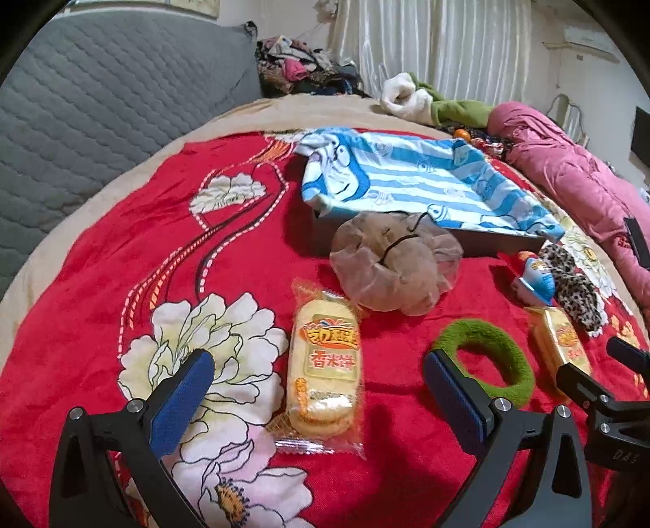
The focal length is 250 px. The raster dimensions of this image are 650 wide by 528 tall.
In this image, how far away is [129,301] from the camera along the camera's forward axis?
16.4 centimetres

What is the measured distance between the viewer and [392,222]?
166 mm

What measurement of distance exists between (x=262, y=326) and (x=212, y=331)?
0.036m

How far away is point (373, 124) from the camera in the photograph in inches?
27.01

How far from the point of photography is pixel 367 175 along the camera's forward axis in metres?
0.356

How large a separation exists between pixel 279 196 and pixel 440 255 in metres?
0.199

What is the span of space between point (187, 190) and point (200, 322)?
193mm

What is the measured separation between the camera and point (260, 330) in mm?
164

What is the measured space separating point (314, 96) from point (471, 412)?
1.654 metres

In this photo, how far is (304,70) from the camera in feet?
4.197

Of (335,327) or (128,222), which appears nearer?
(335,327)

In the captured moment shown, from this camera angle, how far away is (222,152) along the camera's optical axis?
0.415 meters

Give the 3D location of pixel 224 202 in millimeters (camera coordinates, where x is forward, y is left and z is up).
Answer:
(269, 113, 88)

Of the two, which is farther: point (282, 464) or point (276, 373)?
point (276, 373)

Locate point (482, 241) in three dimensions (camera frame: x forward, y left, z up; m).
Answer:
(0.226, -0.172, 0.040)

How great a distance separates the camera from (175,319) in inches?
6.52

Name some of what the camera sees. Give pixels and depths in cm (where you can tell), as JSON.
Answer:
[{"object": "sheer beige scrunchie", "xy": [395, 259], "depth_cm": 16.1}, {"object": "rice cracker packet", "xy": [325, 365], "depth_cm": 12.3}, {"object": "green fuzzy scrunchie", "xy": [483, 358], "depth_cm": 14.9}, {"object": "grey quilted headboard", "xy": [101, 100]}]

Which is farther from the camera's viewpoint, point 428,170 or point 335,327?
point 428,170
